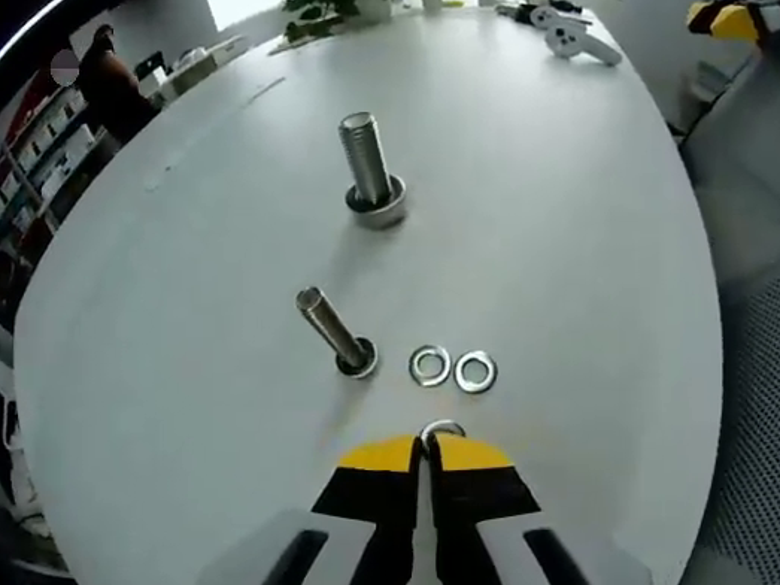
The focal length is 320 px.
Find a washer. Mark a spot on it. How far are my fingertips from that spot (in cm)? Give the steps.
Where the fingertips would meet: pixel (412, 419), depth ≈ 12.4 cm
Washer: pixel (477, 357), depth ≈ 14.2 cm
Ahead = object depth − fingertip depth = 14.2 − 12.4 = 1.8 cm
Right of the fingertips ≈ 3.0 cm
Down from the fingertips ≈ -2.3 cm
Straight-line distance = √(ahead² + right² + down²) = √(1.8² + 3.0² + (-2.3)²) = 4.2 cm
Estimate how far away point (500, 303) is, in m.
0.15
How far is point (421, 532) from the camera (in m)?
0.10
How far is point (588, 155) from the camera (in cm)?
21.2
